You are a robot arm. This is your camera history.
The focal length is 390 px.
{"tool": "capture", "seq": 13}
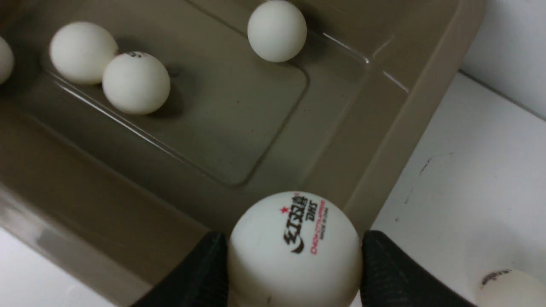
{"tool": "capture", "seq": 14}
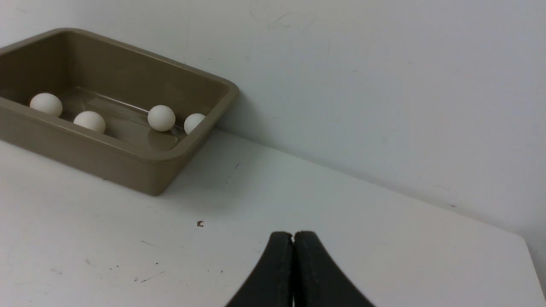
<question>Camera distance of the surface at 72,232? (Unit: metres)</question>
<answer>Approximately 0.424 m.</answer>
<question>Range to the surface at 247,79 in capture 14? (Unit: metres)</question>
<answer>Approximately 0.581 m.</answer>
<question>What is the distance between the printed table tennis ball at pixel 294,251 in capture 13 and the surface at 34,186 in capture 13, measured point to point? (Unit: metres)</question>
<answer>Approximately 0.148 m.</answer>
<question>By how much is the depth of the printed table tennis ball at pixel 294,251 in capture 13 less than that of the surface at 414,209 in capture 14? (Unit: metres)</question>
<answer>0.485 m.</answer>
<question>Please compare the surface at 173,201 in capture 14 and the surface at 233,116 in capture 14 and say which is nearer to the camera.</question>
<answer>The surface at 173,201 in capture 14.</answer>
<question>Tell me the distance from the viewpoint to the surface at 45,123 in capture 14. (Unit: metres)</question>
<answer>Approximately 0.425 m.</answer>
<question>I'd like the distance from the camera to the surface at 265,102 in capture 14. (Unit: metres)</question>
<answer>Approximately 0.593 m.</answer>
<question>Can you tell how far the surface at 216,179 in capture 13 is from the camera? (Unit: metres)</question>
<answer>Approximately 0.261 m.</answer>
